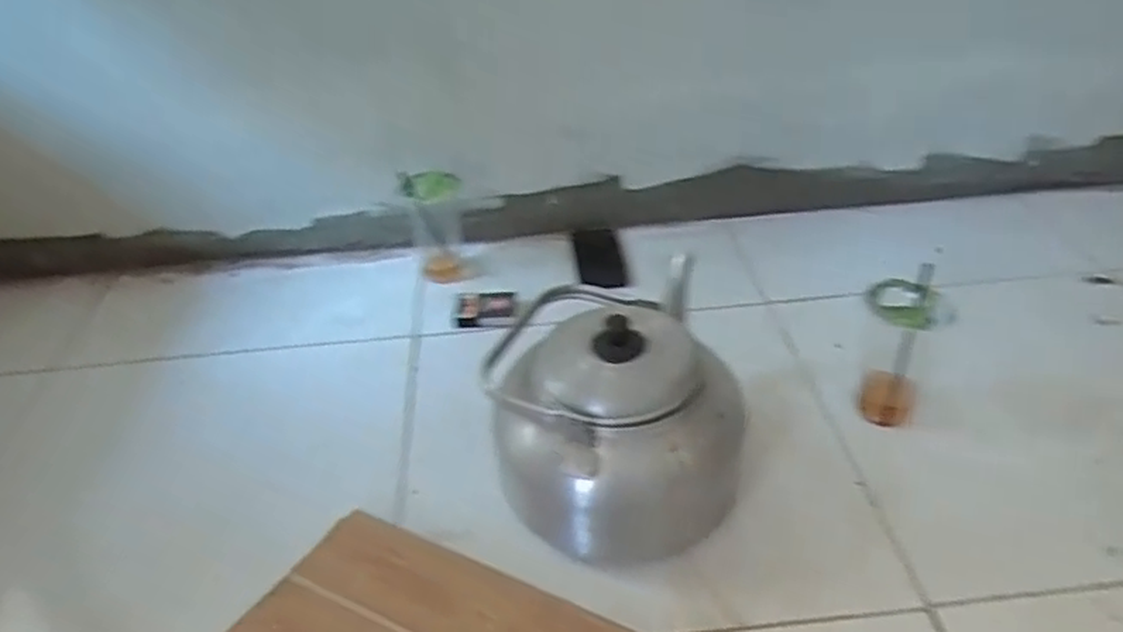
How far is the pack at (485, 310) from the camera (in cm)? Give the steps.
Opposite edges: (453, 310), (518, 308)
Physical span ≈ 9.3 cm
Span in the image = √((518 - 453)² + (310 - 308)²) = 65 px
Focal length ≈ 800 px
Depth = focal length × physical span / span in the image = 800 × 9.3 / 65 = 114.5 cm
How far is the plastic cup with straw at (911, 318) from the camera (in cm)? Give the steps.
Opposite edges: (906, 279), (896, 426)
Physical span ≈ 16.6 cm
Span in the image = √((906 - 896)² + (426 - 279)²) = 147 px
Depth = focal length × physical span / span in the image = 800 × 16.6 / 147 = 90.3 cm
